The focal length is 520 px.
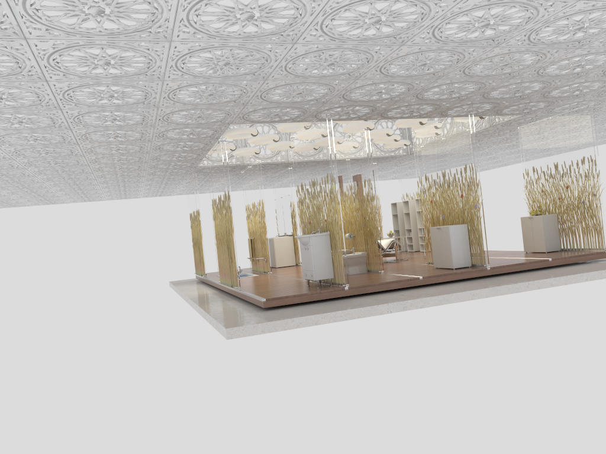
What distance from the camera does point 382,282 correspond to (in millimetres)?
7899

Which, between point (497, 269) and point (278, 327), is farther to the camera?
point (497, 269)

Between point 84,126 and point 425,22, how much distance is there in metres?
5.32

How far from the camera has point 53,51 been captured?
16.2ft

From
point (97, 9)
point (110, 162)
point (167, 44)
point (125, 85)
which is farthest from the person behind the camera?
point (110, 162)

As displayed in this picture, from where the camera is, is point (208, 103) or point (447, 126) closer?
point (208, 103)

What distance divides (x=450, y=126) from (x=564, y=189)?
9.19 feet

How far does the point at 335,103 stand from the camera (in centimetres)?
805

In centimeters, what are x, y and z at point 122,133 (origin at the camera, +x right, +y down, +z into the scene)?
(-297, -154, 863)

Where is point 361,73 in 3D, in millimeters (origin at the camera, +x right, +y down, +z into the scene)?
(745, -1943, 6639)

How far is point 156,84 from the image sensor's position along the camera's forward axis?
6220mm

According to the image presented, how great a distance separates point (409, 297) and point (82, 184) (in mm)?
10716

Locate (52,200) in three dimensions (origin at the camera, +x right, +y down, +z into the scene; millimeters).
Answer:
(-8432, -888, 17699)

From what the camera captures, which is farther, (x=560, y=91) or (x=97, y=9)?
(x=560, y=91)

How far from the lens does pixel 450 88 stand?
791 centimetres

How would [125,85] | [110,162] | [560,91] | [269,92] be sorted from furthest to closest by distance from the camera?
[110,162], [560,91], [269,92], [125,85]

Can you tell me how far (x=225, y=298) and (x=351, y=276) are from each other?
7.50 ft

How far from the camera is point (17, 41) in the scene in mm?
4603

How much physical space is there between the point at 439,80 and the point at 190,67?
3512 mm

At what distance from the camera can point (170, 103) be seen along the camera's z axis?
713 centimetres

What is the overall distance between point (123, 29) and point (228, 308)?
4.53m

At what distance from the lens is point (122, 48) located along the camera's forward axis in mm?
5005

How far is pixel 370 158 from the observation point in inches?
371
